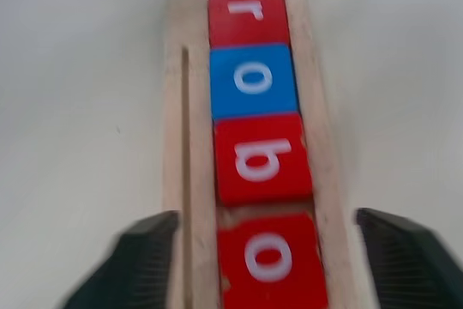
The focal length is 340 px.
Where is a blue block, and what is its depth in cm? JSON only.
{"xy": [252, 83], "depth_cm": 12.3}
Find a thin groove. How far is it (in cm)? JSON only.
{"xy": [185, 120], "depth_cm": 12.5}
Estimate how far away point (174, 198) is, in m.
0.116
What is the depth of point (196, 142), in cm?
12.2
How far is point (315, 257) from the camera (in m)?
0.102
